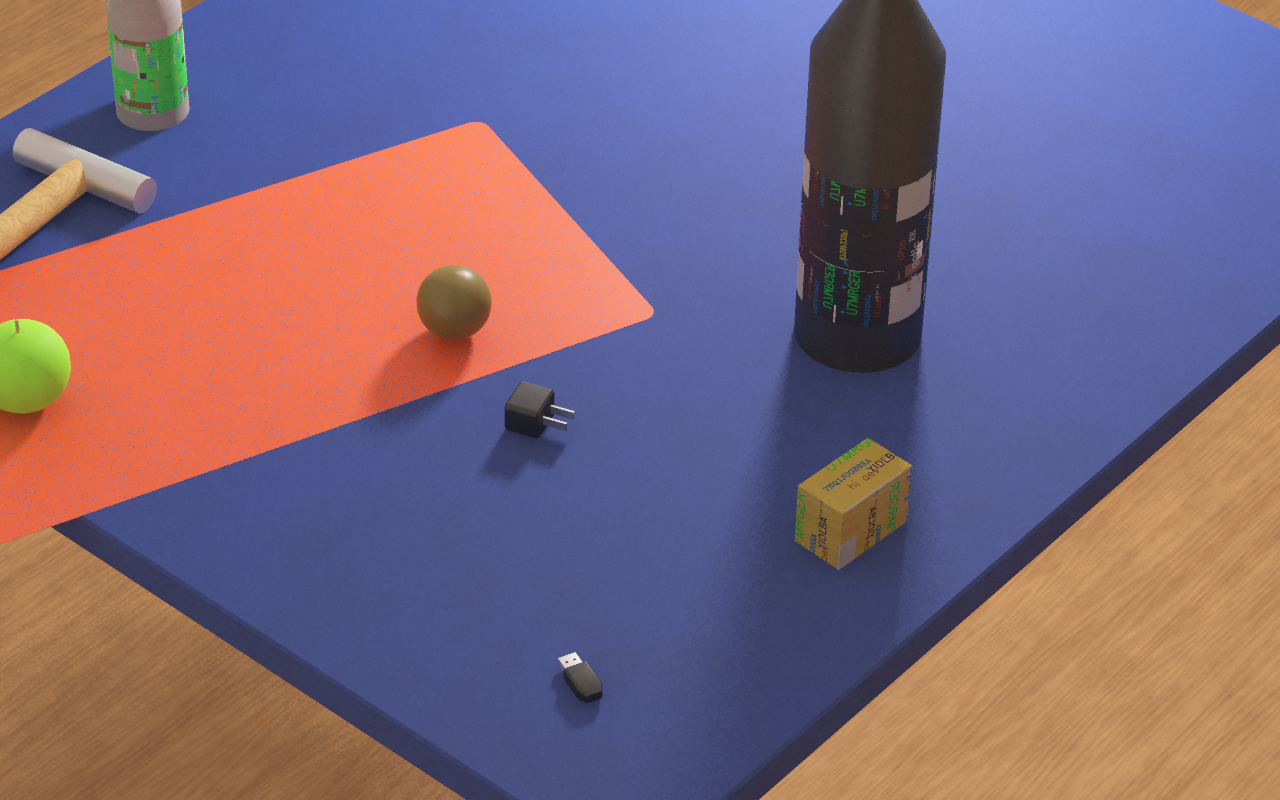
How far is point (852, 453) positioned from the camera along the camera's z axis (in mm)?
2261

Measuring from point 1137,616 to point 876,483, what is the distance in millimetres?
1410

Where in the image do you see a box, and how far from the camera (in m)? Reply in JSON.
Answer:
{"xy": [853, 503], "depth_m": 2.225}

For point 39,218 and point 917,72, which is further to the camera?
point 39,218

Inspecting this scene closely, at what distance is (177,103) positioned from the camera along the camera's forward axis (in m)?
2.594

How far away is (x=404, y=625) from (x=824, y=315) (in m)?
0.377

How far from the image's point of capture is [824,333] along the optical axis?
2388 mm

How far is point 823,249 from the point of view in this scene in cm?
234.6

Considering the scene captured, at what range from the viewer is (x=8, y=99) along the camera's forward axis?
4.246 meters

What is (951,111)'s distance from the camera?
8.639 feet

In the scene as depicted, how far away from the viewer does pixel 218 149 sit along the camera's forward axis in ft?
8.471

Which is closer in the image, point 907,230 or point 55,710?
point 907,230

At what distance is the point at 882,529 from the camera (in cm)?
226.5

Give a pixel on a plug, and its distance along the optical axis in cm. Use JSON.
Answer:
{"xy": [533, 410], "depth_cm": 232.9}

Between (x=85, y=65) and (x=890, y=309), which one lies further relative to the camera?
(x=85, y=65)

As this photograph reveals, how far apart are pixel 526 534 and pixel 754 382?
0.216 m

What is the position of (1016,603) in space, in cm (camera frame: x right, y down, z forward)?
(38.4, 20.7, 360.5)

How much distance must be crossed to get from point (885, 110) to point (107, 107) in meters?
0.660

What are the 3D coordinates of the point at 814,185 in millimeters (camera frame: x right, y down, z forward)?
(115, -141, 2323)
